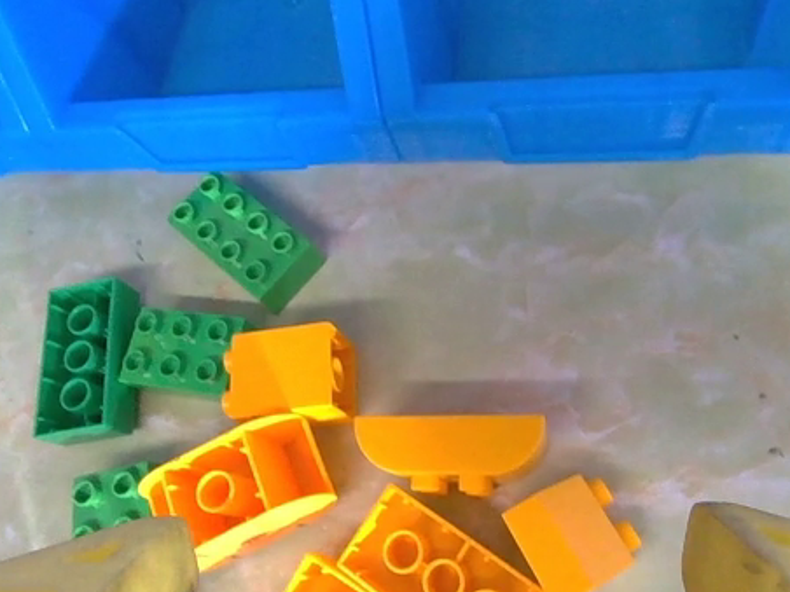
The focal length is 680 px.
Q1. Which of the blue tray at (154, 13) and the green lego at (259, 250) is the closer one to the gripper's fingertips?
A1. The green lego

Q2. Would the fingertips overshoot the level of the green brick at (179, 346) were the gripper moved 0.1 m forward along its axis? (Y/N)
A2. N

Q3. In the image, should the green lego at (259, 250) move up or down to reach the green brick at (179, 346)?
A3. Down

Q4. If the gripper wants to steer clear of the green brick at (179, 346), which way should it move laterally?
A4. Right

